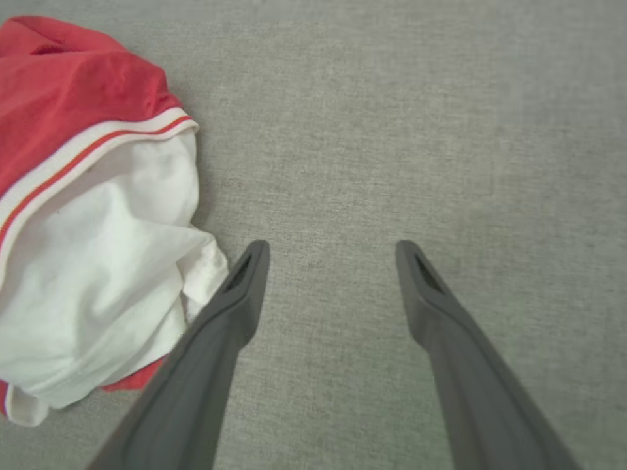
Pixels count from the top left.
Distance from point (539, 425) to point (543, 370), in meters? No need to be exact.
0.10
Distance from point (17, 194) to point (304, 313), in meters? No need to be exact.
0.13
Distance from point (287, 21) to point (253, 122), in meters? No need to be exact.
0.08
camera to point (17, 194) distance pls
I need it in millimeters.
131
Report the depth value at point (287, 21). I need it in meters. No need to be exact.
0.21
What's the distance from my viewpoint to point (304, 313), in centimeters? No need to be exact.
15
